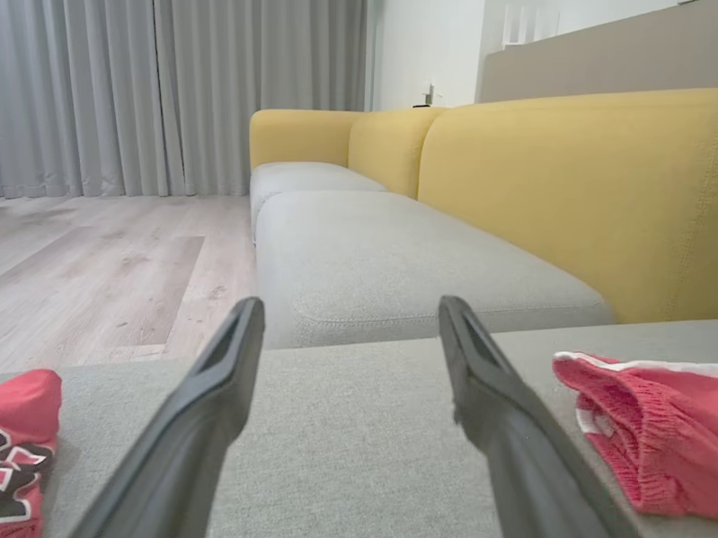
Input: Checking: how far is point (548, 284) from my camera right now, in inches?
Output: About 29.6 in
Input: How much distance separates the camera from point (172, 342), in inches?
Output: About 49.1 in
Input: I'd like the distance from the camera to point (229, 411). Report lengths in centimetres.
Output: About 7.4 cm
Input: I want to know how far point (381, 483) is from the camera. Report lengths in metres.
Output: About 0.269 m
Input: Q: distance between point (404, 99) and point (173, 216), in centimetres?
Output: About 162.7 cm
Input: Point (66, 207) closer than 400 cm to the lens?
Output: Yes
